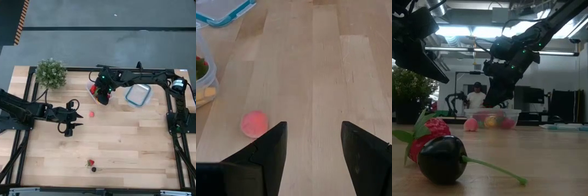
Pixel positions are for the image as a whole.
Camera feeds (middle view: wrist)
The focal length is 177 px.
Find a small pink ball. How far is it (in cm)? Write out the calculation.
Position in the image: (254, 124)
Opposite edges: (241, 131), (267, 118)
Size in the image = √((267 - 241)² + (131 - 118)²) = 29 px
Actual size ≈ 3.4 cm
Depth = focal length × actual size / size in the image = 177 × 3.4 / 29 = 20.8 cm
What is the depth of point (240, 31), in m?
0.333
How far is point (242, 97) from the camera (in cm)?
25.0
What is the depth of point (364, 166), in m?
0.076
